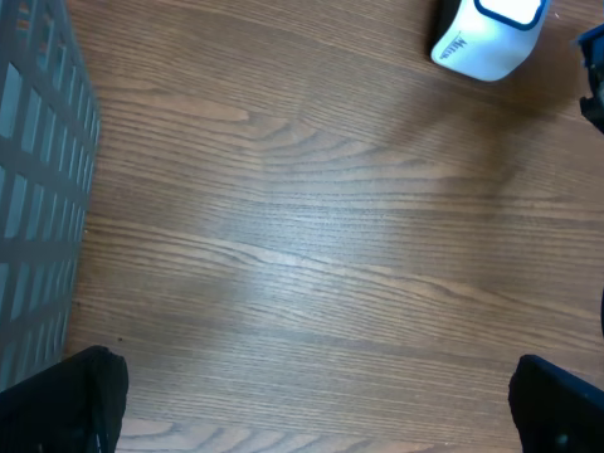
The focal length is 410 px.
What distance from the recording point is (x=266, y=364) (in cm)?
37.1

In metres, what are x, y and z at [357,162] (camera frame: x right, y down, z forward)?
(0.056, -0.063, 0.405)

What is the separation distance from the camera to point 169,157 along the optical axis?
0.37m

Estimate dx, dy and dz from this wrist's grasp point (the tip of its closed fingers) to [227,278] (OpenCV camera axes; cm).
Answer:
(-6.9, 1.3, 27.4)

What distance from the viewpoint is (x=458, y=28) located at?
0.38 m

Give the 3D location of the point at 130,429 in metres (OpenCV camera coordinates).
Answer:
(-0.143, 0.170, 0.343)

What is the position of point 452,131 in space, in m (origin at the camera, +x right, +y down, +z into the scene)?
(0.161, -0.102, 0.431)

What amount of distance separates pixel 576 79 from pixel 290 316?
43.8cm

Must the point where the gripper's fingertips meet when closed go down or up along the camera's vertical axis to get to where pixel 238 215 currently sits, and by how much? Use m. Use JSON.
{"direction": "up", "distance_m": 0.044}

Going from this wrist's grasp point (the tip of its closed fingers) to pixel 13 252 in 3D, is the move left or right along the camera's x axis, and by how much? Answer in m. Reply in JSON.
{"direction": "left", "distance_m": 0.124}

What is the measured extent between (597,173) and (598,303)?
6.08 inches

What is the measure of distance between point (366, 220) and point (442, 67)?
19.0 centimetres

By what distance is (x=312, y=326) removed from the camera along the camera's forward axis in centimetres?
38.3

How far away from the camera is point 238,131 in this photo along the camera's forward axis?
0.38m

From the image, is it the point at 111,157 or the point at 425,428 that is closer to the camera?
the point at 111,157

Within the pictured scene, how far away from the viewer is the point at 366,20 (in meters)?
0.42

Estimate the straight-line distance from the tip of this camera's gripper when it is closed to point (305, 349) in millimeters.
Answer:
295

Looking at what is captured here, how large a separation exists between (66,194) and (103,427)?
0.673 ft

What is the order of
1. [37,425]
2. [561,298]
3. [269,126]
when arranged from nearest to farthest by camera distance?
[37,425] → [269,126] → [561,298]

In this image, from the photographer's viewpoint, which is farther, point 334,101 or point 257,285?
point 334,101

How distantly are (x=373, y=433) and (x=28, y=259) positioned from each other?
0.33 meters

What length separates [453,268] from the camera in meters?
0.42

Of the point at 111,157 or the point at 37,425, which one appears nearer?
the point at 37,425

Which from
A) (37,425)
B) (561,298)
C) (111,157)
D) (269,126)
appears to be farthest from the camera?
(561,298)

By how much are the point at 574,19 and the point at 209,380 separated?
1.894 ft

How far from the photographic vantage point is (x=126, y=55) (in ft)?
1.20

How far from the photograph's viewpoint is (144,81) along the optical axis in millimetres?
366
